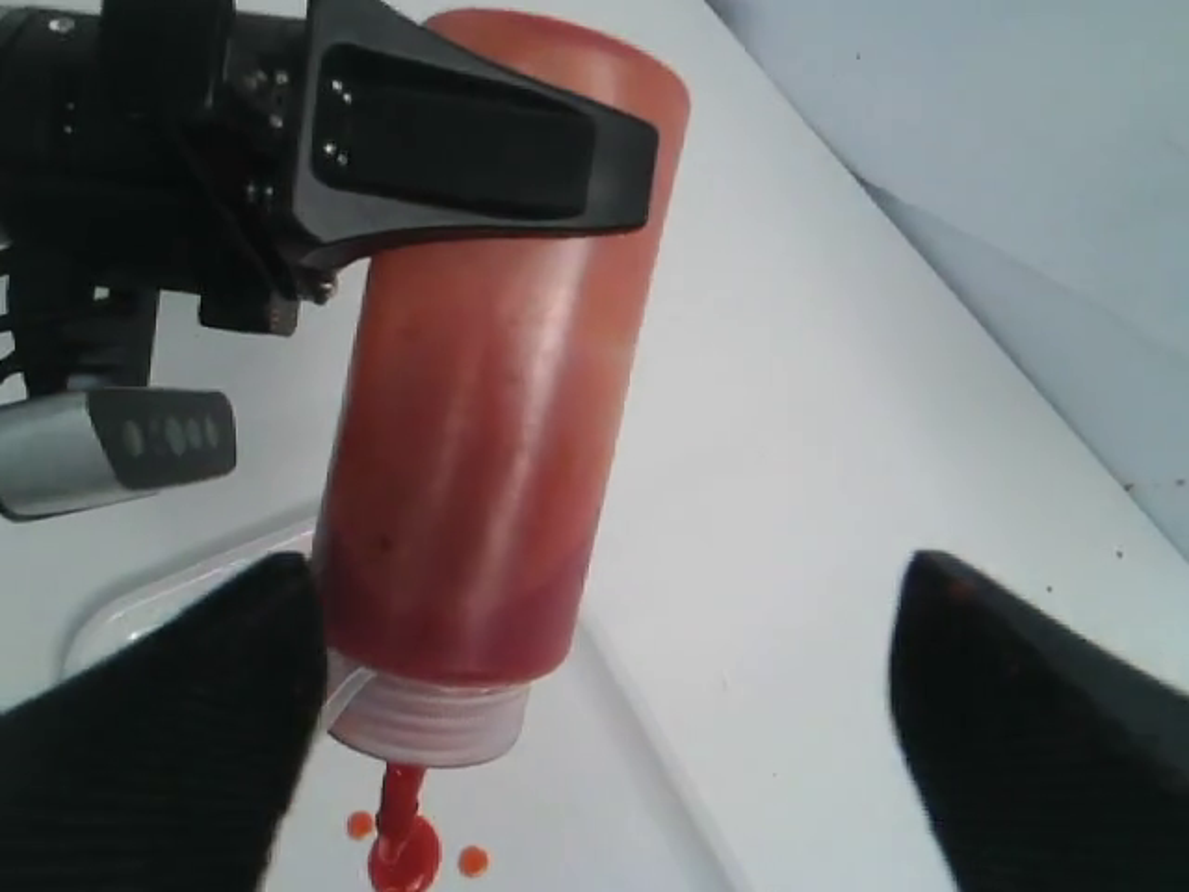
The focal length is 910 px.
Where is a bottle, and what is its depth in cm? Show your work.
Pixel: (493, 342)
Edge pixels: (351, 365), (618, 423)
Apparent size = √((618 − 351)² + (423 − 365)²) = 273 px
Physical size ≈ 6.3 cm
Distance from the camera = focal length × physical size / apparent size = 910 × 6.3 / 273 = 21.0 cm
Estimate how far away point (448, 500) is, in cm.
19.9
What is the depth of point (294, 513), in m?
0.411
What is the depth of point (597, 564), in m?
0.426
